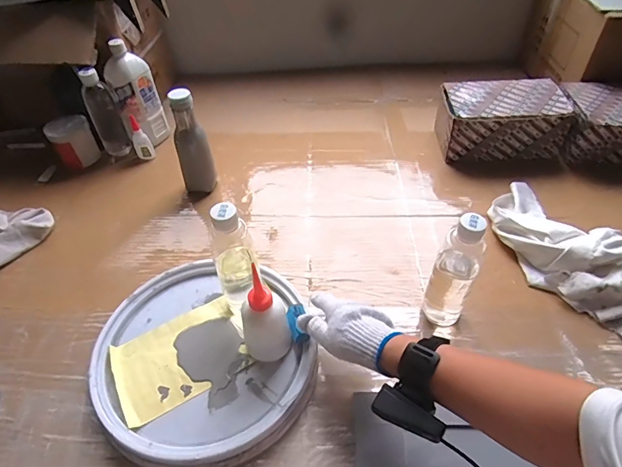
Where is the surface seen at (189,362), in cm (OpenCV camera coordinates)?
(-16.6, 17.6, 58.0)

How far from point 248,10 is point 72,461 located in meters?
1.559

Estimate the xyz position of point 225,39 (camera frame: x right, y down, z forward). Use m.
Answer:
(-0.341, -0.773, 1.697)

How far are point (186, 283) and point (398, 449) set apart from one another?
1.275 feet

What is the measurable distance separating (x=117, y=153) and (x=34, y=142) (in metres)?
0.252

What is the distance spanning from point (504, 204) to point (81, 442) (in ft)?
2.535

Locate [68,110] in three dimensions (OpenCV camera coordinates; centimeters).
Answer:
(-58.4, -29.6, 102.4)

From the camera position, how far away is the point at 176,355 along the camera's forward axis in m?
0.588

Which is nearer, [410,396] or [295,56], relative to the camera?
[410,396]

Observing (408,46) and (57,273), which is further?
(408,46)

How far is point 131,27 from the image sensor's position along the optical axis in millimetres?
956

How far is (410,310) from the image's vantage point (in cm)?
65.7

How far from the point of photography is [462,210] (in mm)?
819

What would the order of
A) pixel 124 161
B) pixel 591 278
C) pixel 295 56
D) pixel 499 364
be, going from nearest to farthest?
1. pixel 499 364
2. pixel 591 278
3. pixel 124 161
4. pixel 295 56

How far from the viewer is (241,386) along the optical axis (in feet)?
1.813

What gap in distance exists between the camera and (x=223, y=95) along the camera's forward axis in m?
1.174

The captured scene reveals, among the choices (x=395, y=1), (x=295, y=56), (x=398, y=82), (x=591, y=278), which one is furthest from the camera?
(x=295, y=56)

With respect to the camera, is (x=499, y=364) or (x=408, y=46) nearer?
(x=499, y=364)

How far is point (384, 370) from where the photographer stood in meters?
0.452

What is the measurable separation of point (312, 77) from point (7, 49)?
726mm

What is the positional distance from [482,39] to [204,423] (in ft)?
4.257

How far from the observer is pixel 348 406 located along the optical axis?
54.8 cm

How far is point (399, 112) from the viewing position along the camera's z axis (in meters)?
1.079
